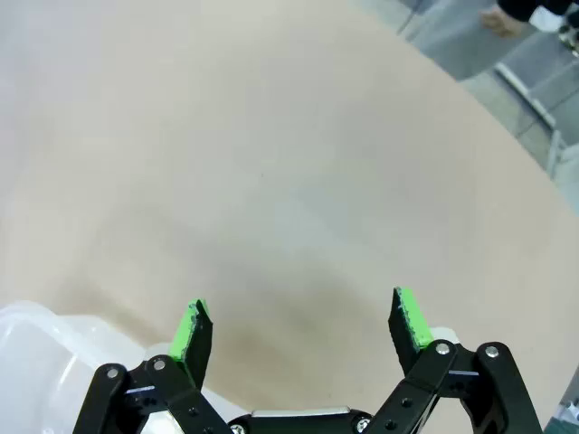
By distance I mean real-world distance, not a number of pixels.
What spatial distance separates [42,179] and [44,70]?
0.12 meters

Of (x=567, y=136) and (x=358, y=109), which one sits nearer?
(x=358, y=109)

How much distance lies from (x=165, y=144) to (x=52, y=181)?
0.10 m

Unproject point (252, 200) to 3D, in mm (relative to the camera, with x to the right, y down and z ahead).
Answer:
(-27, -17, 242)

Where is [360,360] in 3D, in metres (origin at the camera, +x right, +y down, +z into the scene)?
(0.056, 0.108, 0.238)

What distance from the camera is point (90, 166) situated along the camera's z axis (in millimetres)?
228

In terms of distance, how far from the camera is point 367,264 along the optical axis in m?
0.25

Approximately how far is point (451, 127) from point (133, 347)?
0.33 m

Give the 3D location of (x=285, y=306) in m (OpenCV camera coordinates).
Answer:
(-0.003, 0.062, 0.236)

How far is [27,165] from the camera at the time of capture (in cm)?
21.9

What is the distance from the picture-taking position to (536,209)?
280 mm

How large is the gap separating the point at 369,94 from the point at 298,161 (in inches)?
3.60

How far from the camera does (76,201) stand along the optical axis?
0.733 ft

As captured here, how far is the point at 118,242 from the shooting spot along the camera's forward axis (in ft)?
0.74

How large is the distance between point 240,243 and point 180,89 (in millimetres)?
136

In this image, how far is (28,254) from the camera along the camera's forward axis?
21.2 cm

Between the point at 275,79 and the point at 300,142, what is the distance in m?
0.06

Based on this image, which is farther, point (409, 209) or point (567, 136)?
point (567, 136)

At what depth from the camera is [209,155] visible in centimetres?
24.1

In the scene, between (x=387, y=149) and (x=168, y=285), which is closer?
(x=168, y=285)

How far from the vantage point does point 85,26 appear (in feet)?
0.79
